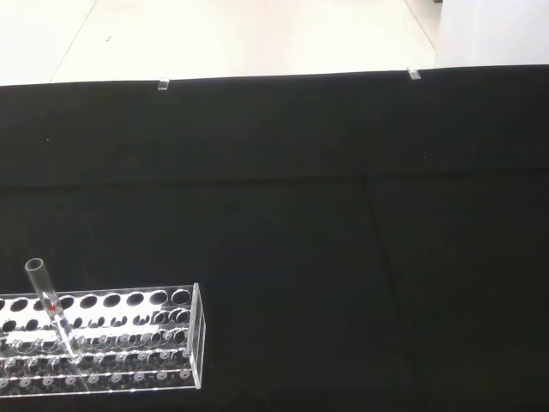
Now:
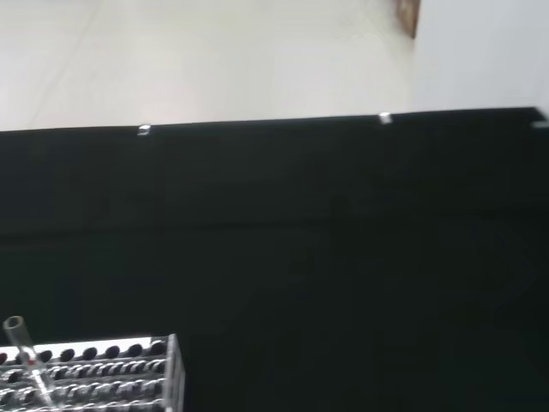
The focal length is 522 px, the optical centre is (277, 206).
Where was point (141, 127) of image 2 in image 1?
[160, 81]
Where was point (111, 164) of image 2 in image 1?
[129, 118]
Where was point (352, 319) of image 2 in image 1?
[379, 275]
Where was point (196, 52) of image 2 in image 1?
[213, 14]
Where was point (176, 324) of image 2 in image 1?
[197, 277]
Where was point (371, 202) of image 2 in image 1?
[398, 158]
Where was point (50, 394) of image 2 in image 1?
[70, 341]
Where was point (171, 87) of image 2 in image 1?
[187, 48]
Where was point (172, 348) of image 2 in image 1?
[196, 296]
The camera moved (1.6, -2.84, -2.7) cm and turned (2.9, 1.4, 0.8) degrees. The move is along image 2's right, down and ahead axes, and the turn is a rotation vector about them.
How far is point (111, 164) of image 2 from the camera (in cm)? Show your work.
In image 1: (129, 118)
Lens distortion: small
Corrected for the turn = (129, 118) rotated by (-2.9, -1.4, -0.8) degrees = (115, 147)
Parallax in y = 147 - 164 = -17 px
Pixels from centre = 147 - 206 = -59 px
Depth = (focal length × move down - pixels from centre × move ahead) / parallax = (522 × (-2.84) - (-59) × (-2.7)) / (-17) = (-1482.48 - 159.3) / (-17) = -1641.78 / (-17) = 96.6 cm
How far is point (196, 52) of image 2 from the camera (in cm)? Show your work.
In image 1: (213, 14)
Lens distortion: small
Corrected for the turn = (213, 14) rotated by (-2.9, -1.4, -0.8) degrees = (199, 44)
Parallax in y = 44 - 52 = -8 px, too small to triangulate
Depth ≈ 250.6 cm
